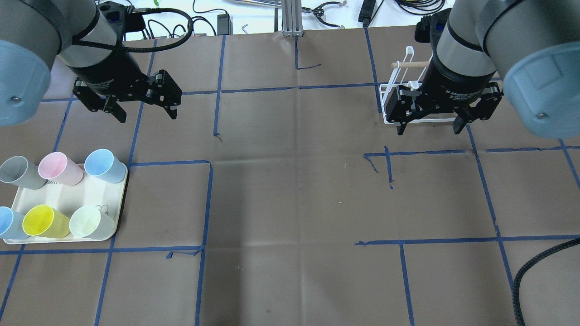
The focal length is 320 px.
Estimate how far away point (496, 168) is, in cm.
83.9
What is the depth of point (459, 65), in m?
0.359
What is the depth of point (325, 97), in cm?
95.9
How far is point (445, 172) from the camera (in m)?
0.842
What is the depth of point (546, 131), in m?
0.241
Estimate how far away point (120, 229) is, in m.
0.826
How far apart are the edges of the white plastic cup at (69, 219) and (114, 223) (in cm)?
9.5
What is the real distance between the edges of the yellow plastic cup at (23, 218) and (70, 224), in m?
0.110
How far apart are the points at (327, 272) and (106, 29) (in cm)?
64.2
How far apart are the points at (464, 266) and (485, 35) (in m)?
0.630
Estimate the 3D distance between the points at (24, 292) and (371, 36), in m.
1.206
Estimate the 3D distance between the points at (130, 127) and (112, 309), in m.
0.503
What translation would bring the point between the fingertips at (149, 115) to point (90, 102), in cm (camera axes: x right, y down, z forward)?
-6.2, -1.1, -6.7
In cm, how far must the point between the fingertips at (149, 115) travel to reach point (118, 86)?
13.0
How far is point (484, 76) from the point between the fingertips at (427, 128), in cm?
16.2
